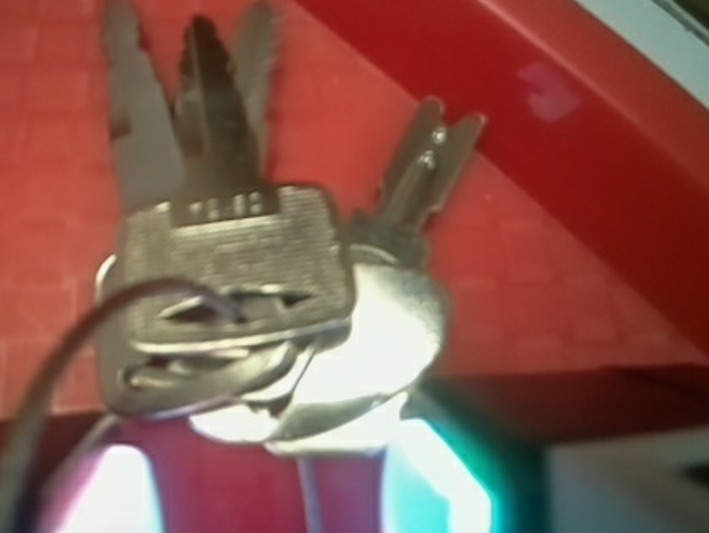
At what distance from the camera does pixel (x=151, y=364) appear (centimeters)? 6.1 cm
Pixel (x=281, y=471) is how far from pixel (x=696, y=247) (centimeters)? 6.2 cm
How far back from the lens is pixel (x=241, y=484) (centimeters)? 6.6 cm
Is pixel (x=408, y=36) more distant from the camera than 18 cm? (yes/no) no
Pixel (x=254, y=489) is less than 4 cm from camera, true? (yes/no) no
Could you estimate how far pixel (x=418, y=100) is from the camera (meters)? 0.086 m
